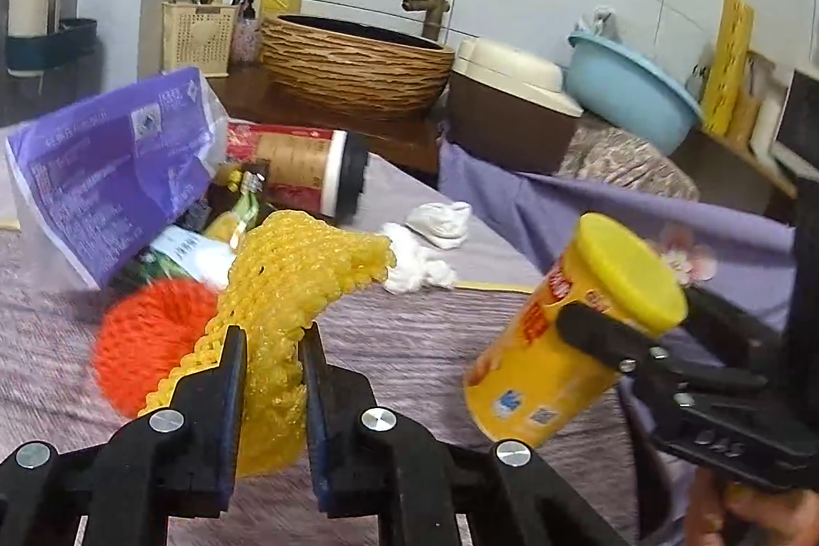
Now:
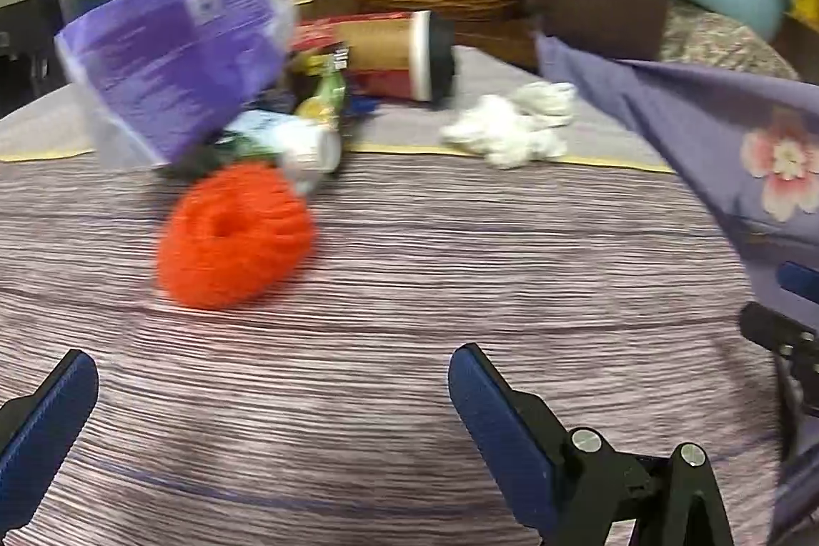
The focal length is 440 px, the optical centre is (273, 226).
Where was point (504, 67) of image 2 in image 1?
[407, 180]
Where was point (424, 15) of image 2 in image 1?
[341, 135]
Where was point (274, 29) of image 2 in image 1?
[207, 151]
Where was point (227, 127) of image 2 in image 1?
[152, 244]
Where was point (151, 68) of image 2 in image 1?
[89, 184]
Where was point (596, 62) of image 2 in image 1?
[495, 173]
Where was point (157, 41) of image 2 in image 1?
[98, 156]
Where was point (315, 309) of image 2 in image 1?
hidden
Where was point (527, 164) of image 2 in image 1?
[418, 290]
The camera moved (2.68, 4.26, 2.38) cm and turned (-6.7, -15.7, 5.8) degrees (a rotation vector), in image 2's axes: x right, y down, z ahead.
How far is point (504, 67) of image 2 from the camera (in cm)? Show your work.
In image 1: (407, 180)
Lens distortion: too large to triangulate
Depth ≈ 43.8 cm
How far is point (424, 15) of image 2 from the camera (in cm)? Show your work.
In image 1: (341, 135)
Lens distortion: too large to triangulate
Depth ≈ 32.0 cm
